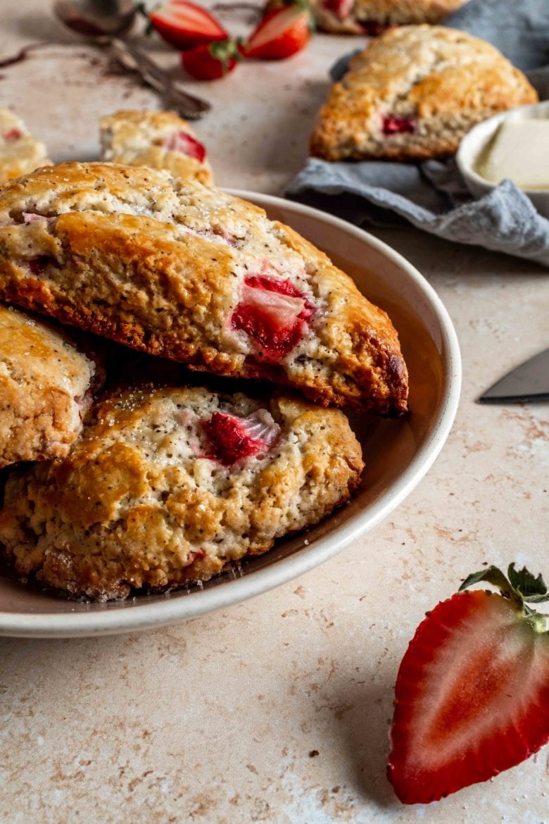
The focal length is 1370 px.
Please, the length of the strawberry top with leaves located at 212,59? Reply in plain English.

The true length of the strawberry top with leaves located at 212,59, not its pixel size, is 27 millimetres.

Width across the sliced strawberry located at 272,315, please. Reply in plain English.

The span of the sliced strawberry located at 272,315 from edge to edge is 23 millimetres.

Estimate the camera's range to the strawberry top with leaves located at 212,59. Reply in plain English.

The distance between the lens and the strawberry top with leaves located at 212,59 is 633 millimetres.

